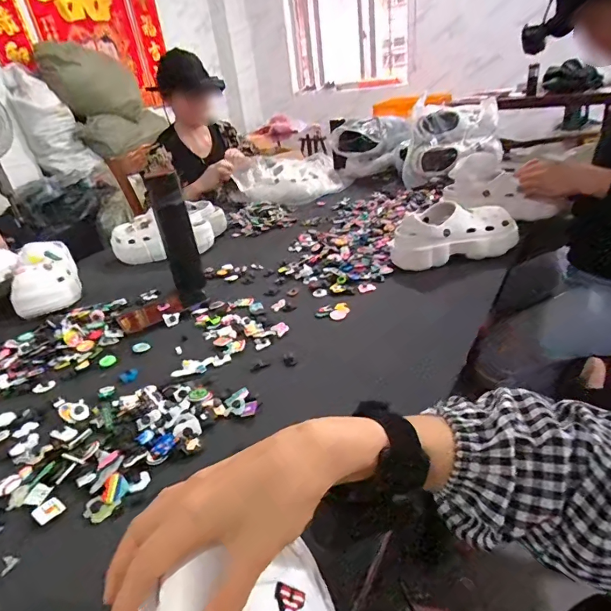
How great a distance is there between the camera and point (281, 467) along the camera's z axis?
233 millimetres

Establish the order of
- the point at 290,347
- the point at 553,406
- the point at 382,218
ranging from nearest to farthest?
the point at 553,406
the point at 290,347
the point at 382,218

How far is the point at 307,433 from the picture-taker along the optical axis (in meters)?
0.251

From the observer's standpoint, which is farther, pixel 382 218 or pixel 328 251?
pixel 382 218

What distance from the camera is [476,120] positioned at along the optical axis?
1.223 m

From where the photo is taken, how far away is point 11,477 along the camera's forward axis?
0.465 metres

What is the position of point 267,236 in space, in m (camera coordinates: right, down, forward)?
(-0.100, -0.182, 1.096)

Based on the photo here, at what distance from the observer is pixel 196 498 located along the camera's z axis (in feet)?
0.771

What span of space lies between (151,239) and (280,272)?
0.354 metres

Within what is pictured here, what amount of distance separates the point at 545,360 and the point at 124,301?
99.6 centimetres

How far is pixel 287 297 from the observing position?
2.543 feet

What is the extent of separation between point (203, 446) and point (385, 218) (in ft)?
2.606

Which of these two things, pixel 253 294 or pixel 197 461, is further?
pixel 253 294

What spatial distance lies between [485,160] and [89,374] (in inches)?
36.92

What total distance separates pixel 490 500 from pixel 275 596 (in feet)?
0.468

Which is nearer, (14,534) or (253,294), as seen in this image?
(14,534)

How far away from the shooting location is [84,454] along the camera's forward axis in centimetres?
48.2

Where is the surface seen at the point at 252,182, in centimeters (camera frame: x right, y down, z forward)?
(-16.8, -38.9, 131.8)

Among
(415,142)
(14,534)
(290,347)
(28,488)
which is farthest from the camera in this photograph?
(415,142)

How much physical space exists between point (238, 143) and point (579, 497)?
1626 mm

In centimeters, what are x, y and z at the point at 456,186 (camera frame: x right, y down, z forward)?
(35.7, -28.2, 98.4)

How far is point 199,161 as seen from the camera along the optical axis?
62.24 inches

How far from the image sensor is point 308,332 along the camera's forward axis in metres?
0.664
